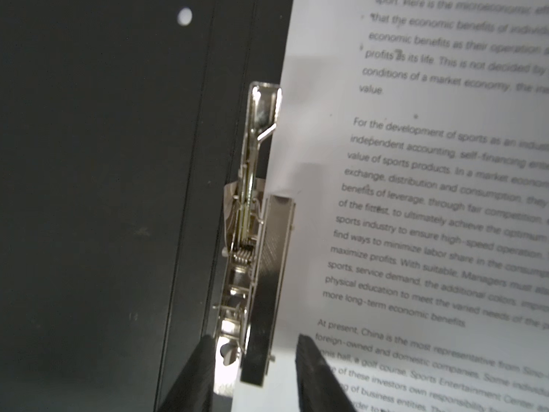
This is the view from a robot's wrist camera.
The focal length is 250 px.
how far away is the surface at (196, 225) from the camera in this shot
Somewhere near 117 mm.
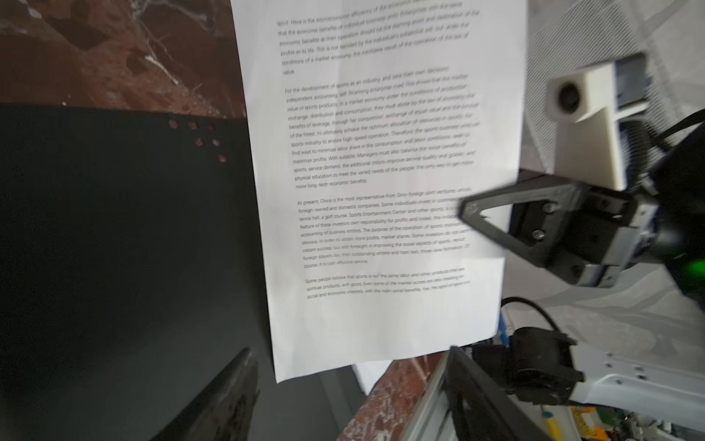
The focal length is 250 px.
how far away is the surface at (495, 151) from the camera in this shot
Somewhere near 186 mm.
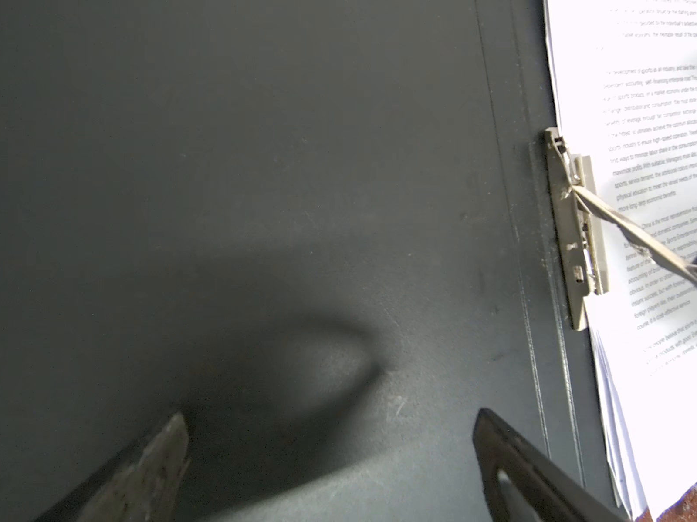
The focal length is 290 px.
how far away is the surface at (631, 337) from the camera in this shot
Somewhere near 179 mm.
